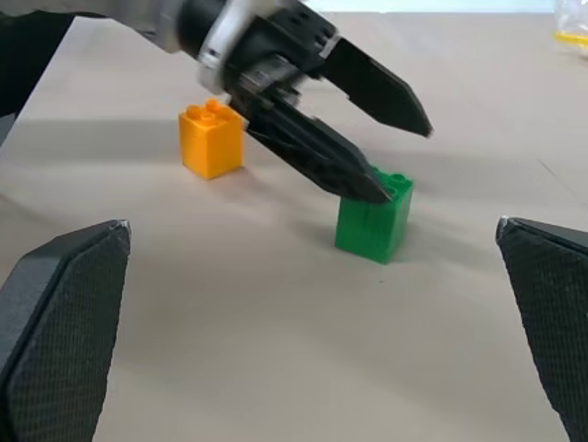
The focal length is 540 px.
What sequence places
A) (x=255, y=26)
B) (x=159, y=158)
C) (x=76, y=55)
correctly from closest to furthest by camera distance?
(x=255, y=26), (x=159, y=158), (x=76, y=55)

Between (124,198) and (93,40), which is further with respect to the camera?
(93,40)

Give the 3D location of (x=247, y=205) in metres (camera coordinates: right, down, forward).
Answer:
(-0.028, -0.010, 0.325)

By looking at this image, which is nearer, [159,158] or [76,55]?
[159,158]

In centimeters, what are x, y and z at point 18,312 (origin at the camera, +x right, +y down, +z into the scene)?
(-3.4, 1.1, 6.5)

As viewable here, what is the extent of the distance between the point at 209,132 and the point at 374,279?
130 mm

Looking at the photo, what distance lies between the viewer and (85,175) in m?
0.34

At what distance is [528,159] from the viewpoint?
0.40 m

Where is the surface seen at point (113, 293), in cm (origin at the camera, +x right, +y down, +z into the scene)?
(-3.1, 1.2, 9.2)

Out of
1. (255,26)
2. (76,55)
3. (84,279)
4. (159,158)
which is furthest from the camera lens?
(76,55)

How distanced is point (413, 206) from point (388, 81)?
0.08 metres

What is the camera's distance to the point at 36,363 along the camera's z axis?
0.206ft

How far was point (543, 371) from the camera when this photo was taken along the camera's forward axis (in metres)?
0.09

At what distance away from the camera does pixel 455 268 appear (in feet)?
0.96

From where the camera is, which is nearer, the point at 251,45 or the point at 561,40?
the point at 251,45

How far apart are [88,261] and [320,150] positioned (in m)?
0.19

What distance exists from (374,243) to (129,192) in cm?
14.9

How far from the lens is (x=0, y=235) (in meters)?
0.28

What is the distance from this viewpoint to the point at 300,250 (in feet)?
0.96

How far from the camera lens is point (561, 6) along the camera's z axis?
0.67 metres

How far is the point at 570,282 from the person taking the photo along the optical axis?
8.3cm

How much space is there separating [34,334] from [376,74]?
10.59 inches
